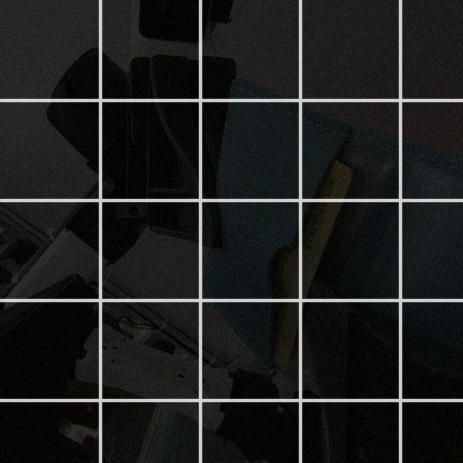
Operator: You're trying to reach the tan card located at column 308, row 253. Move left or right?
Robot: Right
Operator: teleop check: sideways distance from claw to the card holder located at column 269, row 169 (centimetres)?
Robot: 2.6 cm right
